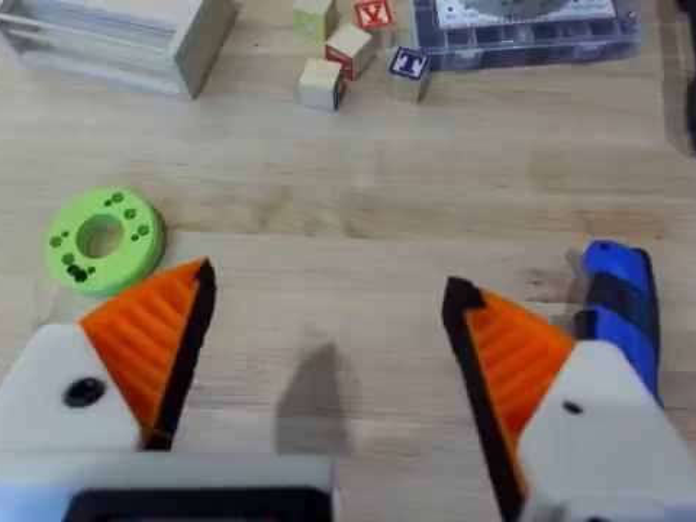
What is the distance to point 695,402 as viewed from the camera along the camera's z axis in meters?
0.375

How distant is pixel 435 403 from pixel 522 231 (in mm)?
151

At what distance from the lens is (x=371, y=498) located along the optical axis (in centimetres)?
35.5

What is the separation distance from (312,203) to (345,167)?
0.142 ft

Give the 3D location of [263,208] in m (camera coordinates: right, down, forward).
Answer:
(-0.070, -0.043, 0.431)

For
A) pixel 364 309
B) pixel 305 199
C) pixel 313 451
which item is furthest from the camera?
pixel 305 199

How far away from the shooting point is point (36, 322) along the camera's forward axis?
0.398 metres

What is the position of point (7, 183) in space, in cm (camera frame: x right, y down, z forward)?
(-29.3, -6.7, 44.2)

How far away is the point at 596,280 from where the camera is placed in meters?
0.379

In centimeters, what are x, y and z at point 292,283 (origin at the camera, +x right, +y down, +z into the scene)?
(-4.3, 1.7, 40.8)

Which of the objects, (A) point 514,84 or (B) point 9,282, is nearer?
(B) point 9,282

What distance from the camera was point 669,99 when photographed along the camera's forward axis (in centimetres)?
46.2

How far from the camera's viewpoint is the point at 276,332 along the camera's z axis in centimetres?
39.4

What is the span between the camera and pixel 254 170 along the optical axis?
1.455ft

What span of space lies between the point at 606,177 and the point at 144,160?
38.4cm

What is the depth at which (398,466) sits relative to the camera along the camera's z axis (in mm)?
361

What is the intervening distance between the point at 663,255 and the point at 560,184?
91 millimetres

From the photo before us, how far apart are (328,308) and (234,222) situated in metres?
0.106

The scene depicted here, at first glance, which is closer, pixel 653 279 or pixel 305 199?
pixel 653 279

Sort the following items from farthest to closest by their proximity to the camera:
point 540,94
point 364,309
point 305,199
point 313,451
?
1. point 540,94
2. point 305,199
3. point 364,309
4. point 313,451

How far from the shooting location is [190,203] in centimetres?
43.3

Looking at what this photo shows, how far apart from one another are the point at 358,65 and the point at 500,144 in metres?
0.140
